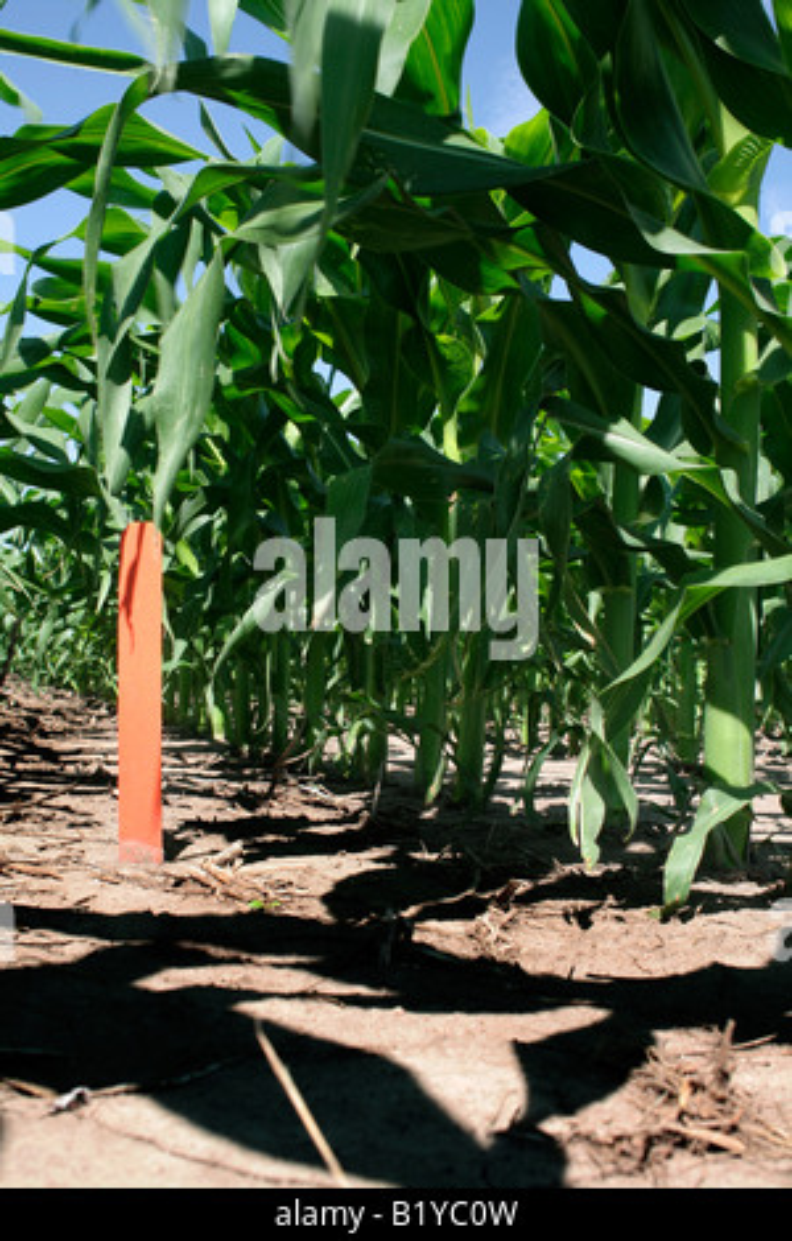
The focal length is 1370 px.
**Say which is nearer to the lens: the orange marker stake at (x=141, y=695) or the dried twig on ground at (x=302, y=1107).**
The dried twig on ground

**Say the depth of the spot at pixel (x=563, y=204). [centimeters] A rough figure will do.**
About 68 centimeters

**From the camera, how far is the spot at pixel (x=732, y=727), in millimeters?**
About 759 millimeters

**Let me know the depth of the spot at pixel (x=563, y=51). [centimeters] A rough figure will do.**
About 73 centimeters

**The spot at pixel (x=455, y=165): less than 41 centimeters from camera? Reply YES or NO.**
NO

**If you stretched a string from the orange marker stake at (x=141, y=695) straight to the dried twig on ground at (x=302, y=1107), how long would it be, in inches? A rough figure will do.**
About 16 inches

